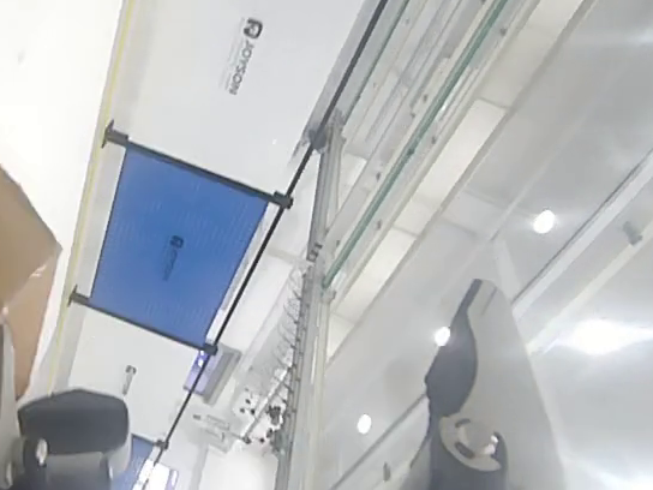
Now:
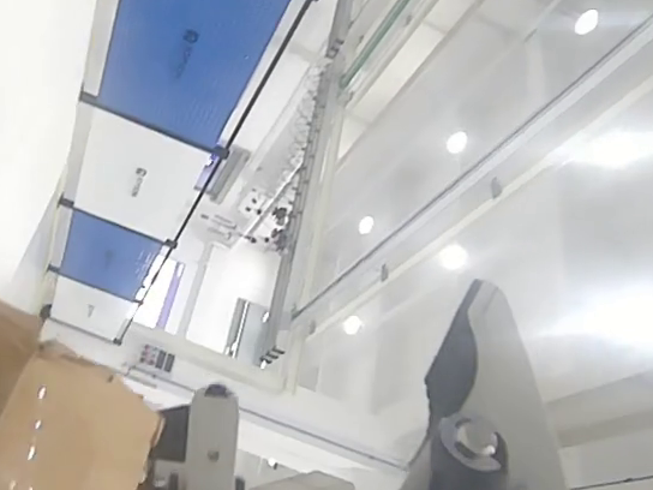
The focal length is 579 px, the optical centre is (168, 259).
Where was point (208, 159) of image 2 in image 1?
[196, 355]
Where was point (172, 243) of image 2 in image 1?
[163, 444]
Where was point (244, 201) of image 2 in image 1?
[237, 402]
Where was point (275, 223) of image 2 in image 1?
[270, 423]
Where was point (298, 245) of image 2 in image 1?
[295, 446]
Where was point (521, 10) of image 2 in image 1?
[483, 214]
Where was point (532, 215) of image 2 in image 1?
hidden
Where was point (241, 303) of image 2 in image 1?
out of view
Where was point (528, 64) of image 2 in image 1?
[496, 260]
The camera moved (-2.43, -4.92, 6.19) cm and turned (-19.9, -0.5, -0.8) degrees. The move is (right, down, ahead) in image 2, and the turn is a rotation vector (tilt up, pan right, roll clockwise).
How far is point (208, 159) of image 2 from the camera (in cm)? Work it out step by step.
Match in image 1: (196, 355)
Lens distortion: small
Corrected for the turn = (196, 355) rotated by (19.9, 0.5, 0.8) degrees = (201, 152)
Disparity in x = 201 − 208 = -7 px, too small to triangulate
Estimated depth ≈ 435.3 cm
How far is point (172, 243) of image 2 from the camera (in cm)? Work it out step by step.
Match in image 1: (163, 444)
Lens distortion: small
Corrected for the turn = (163, 444) rotated by (19.9, 0.5, 0.8) degrees = (167, 237)
Disparity in y = 237 − 243 = -6 px, too small to triangulate
Estimated depth ≈ 526.3 cm
